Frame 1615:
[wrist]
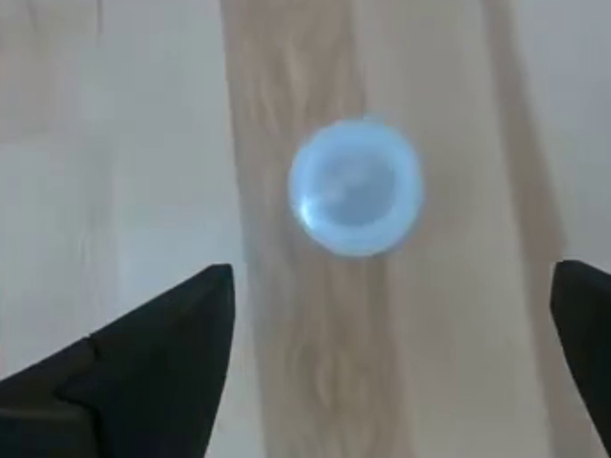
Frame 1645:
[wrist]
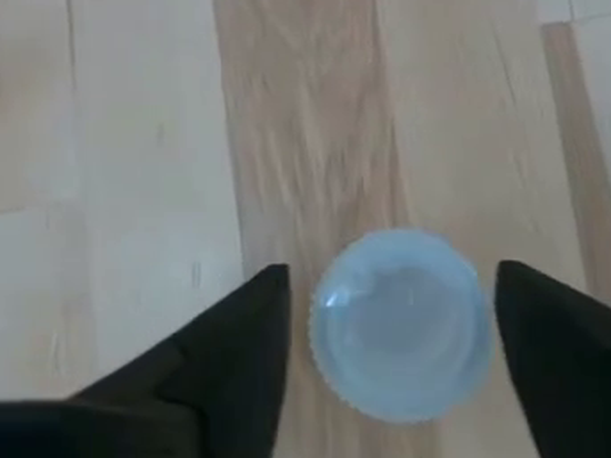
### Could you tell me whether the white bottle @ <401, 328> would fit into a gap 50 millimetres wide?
Yes

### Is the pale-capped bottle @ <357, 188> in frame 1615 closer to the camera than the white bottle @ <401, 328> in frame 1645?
No

